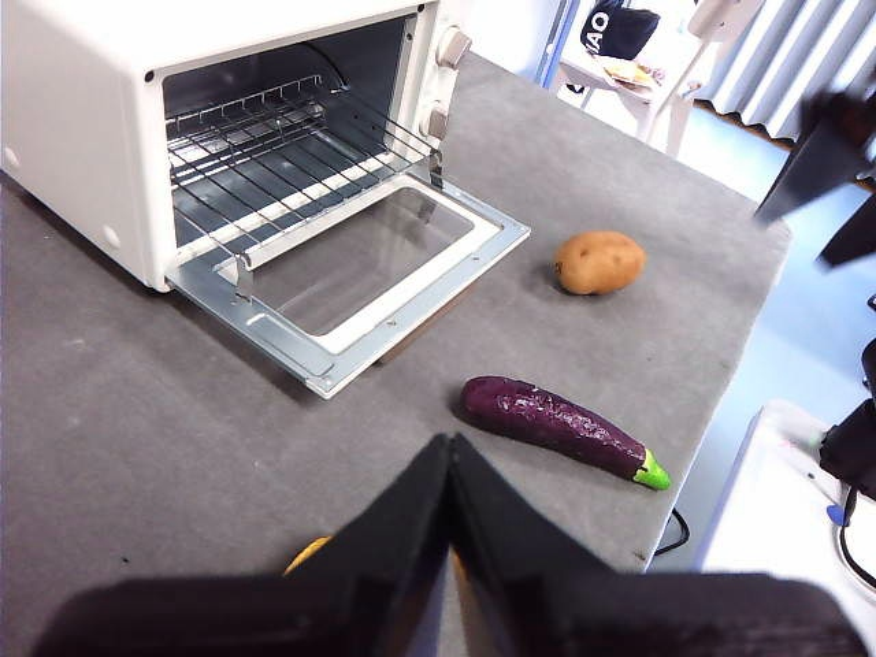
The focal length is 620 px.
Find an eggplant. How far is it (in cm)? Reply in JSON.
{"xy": [507, 407], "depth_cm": 46.1}
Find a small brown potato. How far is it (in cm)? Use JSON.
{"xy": [597, 260], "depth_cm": 59.1}
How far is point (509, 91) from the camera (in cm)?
92.3
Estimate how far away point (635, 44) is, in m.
1.957
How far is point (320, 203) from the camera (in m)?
0.561
